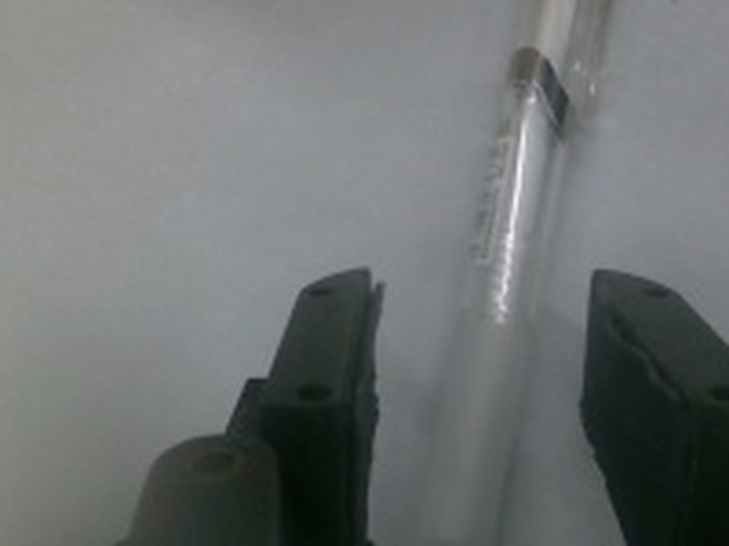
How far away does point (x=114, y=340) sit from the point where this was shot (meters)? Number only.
0.129
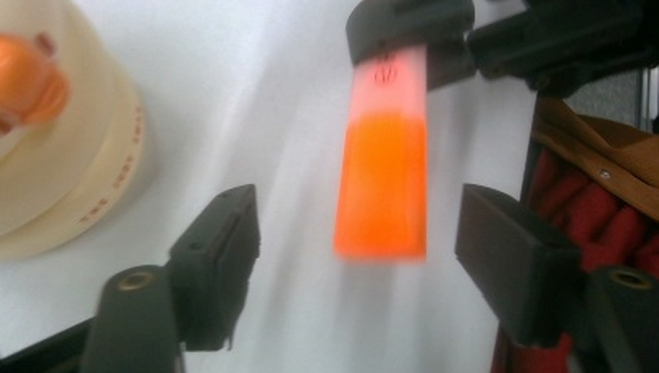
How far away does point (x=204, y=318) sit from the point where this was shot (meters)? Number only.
0.069
